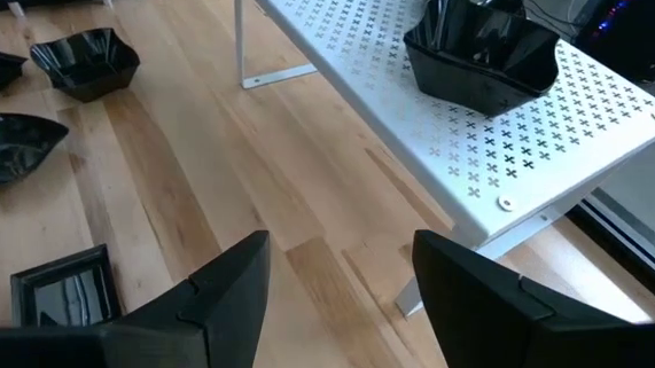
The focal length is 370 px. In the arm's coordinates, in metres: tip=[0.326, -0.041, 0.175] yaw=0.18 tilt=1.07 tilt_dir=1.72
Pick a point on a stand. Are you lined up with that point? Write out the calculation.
Stand: pixel (477, 146)
Where the gripper would land, going straight down: below the picture
Error right in the picture ≈ 0.092 m
Error up in the picture ≈ 0.102 m
Picture right, in the arm's axes = (cos(yaw), sin(yaw)) = (cos(0.18), sin(0.18)) = (0.984, 0.179)
Picture up, in the arm's axes = (-sin(yaw), cos(yaw)) = (-0.179, 0.984)
Move = error right * picture right + error up * picture up = 0.092 * (0.984, 0.179) + 0.102 * (-0.179, 0.984) = (0.072, 0.117) m
New position = tip + move = (0.326, -0.041) + (0.072, 0.117) = (0.398, 0.076) m
Distance to move = sqrt(0.072^2 + 0.117^2) = 0.137 m
Lined up (within 0.02 m)? 0.137 >= 0.02, so no
